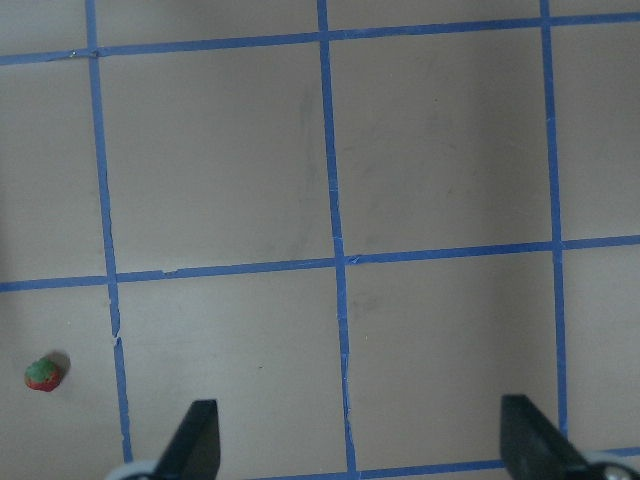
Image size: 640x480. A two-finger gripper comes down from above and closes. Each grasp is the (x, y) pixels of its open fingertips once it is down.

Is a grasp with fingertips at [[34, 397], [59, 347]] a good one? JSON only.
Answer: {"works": true}

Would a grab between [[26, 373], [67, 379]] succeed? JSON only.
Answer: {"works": true}

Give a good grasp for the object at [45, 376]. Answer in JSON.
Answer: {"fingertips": [[38, 392], [57, 354]]}

